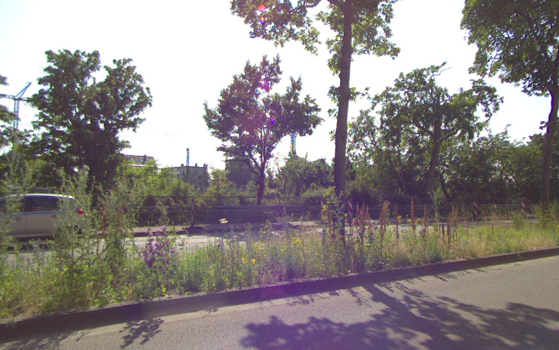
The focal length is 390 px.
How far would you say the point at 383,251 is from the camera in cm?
708

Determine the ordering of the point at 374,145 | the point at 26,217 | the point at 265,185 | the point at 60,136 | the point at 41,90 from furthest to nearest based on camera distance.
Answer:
1. the point at 374,145
2. the point at 265,185
3. the point at 60,136
4. the point at 41,90
5. the point at 26,217

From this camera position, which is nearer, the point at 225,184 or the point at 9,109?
the point at 9,109

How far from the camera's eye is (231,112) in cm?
2006

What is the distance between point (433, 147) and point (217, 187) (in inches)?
688

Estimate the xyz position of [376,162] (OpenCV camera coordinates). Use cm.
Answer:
(691, -88, 2821)

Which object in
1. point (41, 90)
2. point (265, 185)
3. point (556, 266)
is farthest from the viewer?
point (265, 185)

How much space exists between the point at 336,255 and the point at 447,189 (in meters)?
33.9

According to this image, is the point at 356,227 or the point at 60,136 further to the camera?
the point at 60,136

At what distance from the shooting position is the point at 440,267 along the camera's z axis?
720cm

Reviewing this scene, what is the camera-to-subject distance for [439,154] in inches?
1263

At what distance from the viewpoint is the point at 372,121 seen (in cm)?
2805

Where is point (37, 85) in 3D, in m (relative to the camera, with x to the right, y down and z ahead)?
(-11.35, -4.02, 18.54)

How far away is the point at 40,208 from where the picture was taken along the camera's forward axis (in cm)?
1084

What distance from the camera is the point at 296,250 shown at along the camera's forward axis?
250 inches

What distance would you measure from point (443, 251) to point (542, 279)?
72.2 inches

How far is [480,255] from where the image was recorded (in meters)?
8.22

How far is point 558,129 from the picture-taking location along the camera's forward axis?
43695mm

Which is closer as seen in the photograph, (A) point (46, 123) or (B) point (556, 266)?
(B) point (556, 266)

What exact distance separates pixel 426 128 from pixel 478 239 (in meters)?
22.7

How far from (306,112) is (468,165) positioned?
21.8 meters

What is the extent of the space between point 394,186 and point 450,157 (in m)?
6.09

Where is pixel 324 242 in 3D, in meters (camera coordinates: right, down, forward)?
(0.84, 1.20, 7.27)
